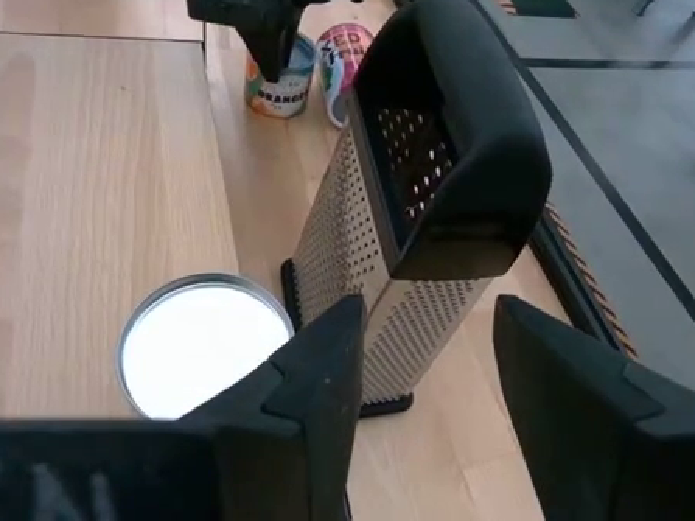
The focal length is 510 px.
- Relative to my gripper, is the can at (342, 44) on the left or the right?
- left
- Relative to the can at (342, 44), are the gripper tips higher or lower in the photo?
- lower
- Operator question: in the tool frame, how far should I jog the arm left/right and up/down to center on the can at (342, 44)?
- left: 5 cm and up: 6 cm
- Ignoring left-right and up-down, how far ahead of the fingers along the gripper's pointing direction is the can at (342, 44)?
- 42 cm
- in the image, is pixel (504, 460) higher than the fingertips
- no
